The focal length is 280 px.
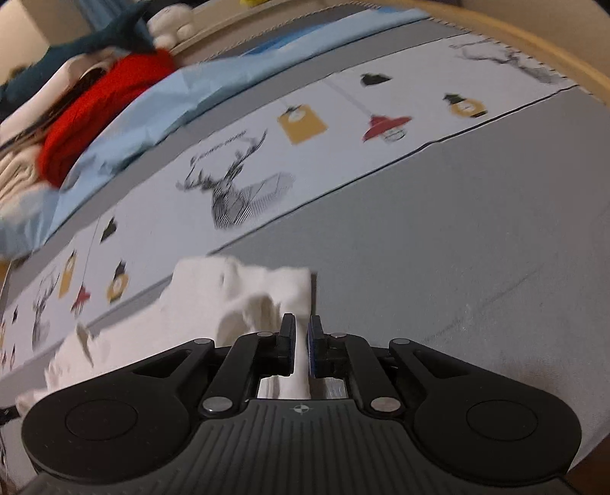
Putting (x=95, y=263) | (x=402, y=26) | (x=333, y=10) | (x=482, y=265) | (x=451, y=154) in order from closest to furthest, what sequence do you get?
1. (x=482, y=265)
2. (x=451, y=154)
3. (x=95, y=263)
4. (x=402, y=26)
5. (x=333, y=10)

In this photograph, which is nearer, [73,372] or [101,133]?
[73,372]

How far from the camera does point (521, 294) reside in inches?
7.33

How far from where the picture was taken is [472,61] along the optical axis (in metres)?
0.378

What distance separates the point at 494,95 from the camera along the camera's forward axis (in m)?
0.314

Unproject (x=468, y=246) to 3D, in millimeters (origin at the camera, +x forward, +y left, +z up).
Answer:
(227, -150, 7)

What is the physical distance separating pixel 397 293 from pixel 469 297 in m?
0.063

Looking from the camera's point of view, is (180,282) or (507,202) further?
(180,282)

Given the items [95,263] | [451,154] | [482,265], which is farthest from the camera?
[95,263]

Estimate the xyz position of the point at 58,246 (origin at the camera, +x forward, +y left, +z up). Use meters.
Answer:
(0.613, 0.711, 0.023)

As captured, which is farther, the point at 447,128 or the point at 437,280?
the point at 447,128

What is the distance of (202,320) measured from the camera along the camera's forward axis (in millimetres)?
277

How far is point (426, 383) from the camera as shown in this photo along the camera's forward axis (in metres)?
0.063

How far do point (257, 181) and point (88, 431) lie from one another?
1.210 ft

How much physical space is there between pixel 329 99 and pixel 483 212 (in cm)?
32.5

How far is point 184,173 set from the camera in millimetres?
480

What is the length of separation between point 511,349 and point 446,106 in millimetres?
332

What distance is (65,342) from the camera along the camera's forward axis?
344 mm

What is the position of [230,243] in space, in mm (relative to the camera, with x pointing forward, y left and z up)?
(336, 85, 13)

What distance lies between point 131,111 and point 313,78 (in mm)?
497

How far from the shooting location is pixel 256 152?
0.422 m

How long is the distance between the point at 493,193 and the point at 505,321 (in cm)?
13.5

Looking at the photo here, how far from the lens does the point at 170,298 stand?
12.11 inches
